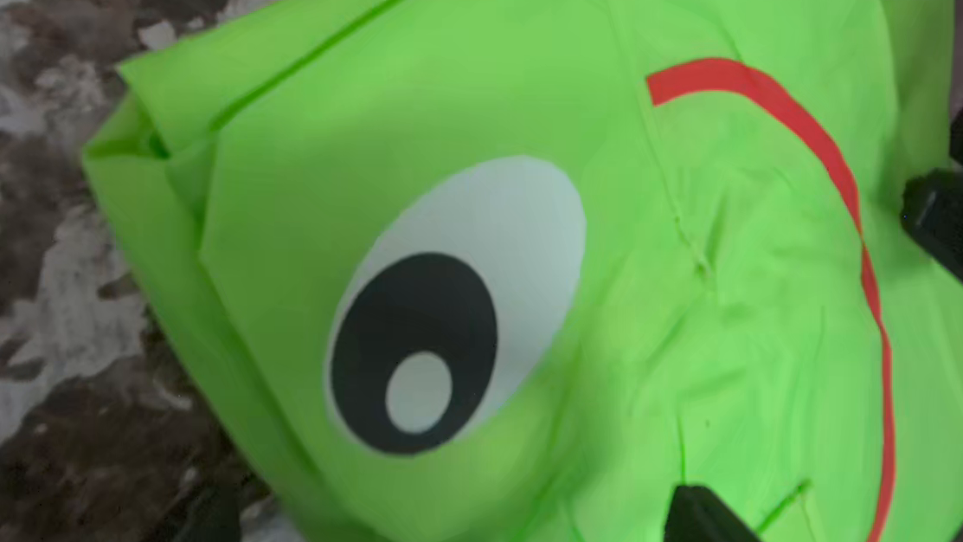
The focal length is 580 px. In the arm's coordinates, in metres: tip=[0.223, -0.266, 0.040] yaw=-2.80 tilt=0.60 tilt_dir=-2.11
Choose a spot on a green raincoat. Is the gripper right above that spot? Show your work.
Green raincoat: at (537, 117)
Spot straight below the gripper: (427, 478)
Error right in the picture ≈ 0.024 m
Error up in the picture ≈ 0.061 m
Picture right, in the arm's axes = (cos(yaw), sin(yaw)) = (cos(-2.80), sin(-2.80)) = (-0.942, -0.335)
Picture up, in the arm's axes = (-sin(yaw), cos(yaw)) = (0.335, -0.942)
Move = error right · picture right + error up · picture up = 0.024 · (-0.942, -0.335) + 0.061 · (0.335, -0.942) = (-0.002, -0.066) m
Goal = tip + move = (0.223, -0.266) + (-0.002, -0.066) = (0.221, -0.332) m
Distance to move = √((-0.002)² + (-0.066)²) = 0.066 m
Lined up (within 0.02 m)? 0.066 ≥ 0.02, so no
